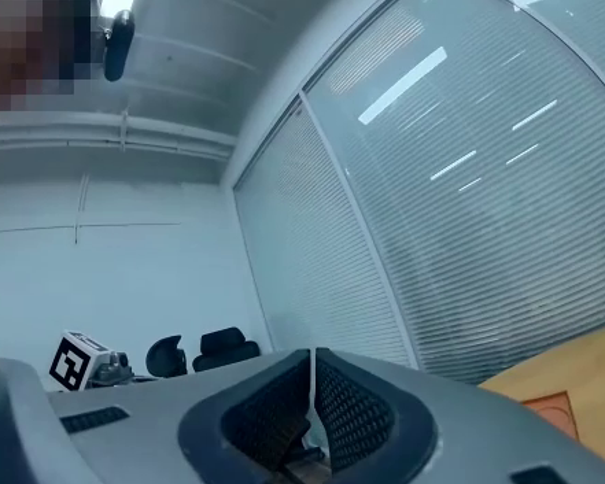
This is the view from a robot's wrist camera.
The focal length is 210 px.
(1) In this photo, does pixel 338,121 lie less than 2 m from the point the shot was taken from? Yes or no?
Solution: yes
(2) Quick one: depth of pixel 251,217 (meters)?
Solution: 1.645 m, roughly.
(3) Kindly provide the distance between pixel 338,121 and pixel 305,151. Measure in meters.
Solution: That's roughly 0.272 m.
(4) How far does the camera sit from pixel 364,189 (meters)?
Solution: Close to 0.905 m.
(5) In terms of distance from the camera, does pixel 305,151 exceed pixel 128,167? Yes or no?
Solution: no
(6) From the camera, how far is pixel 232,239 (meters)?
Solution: It's roughly 1.886 m from the lens.
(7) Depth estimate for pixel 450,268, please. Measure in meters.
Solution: That's 0.644 m.
